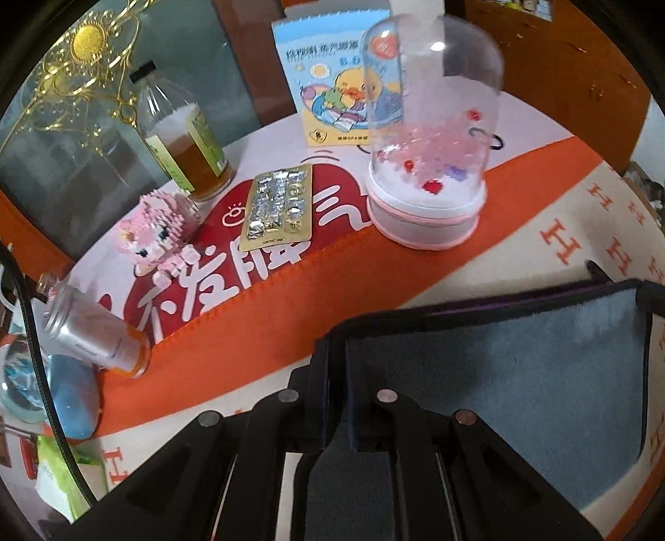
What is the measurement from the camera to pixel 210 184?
27.3 centimetres

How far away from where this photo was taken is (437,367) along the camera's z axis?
0.144 metres

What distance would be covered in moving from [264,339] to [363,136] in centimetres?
25.4

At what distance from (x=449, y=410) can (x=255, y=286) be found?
178mm

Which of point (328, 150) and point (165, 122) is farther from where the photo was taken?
point (328, 150)

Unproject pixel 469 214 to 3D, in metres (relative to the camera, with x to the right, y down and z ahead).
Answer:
(0.105, -0.051, 0.170)

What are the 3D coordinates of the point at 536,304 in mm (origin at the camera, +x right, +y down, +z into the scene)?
(155, 17, 146)

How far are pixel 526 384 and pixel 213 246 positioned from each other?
0.304 metres

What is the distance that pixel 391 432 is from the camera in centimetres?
6.7

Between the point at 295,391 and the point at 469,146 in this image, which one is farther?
the point at 469,146

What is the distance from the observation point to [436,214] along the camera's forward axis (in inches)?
6.61

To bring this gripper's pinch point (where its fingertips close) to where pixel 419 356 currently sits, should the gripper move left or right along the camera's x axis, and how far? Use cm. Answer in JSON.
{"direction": "right", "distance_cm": 5.6}

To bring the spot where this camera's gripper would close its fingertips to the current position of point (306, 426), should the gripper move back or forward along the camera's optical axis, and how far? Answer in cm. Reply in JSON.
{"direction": "back", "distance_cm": 6.0}

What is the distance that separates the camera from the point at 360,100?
230 mm

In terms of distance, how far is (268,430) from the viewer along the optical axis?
2.49 inches

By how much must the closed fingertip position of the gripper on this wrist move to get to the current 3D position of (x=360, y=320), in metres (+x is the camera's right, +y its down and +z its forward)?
(0.020, -0.009, 0.036)

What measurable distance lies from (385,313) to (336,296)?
0.043 metres

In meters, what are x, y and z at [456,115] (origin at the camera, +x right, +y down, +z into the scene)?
(0.075, -0.100, 0.116)

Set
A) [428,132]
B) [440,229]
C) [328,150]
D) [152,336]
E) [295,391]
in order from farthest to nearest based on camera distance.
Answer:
[328,150] > [152,336] > [440,229] > [428,132] > [295,391]

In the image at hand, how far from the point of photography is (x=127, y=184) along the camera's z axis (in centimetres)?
36.1

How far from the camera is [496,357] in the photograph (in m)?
0.139

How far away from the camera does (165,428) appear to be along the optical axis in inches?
6.39

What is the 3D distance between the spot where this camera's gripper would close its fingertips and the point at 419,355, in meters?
0.061

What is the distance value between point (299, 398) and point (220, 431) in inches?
1.13

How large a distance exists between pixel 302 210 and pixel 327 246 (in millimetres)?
50

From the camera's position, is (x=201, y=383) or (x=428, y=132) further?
(x=201, y=383)

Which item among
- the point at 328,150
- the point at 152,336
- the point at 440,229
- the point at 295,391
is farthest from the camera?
the point at 328,150
